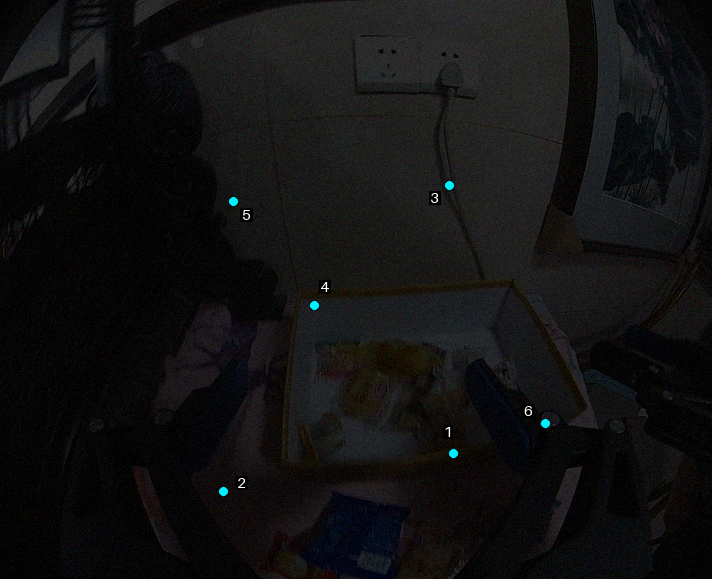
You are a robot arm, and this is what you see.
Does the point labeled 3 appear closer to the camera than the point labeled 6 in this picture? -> no
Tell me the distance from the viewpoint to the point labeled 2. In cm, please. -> about 24.6 cm
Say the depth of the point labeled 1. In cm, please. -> about 19.2 cm
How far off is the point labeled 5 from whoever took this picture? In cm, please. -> about 42.5 cm
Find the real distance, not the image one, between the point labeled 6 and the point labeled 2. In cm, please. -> about 37.2 cm
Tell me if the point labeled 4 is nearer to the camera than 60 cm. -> yes
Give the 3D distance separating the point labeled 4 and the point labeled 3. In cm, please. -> about 27.7 cm
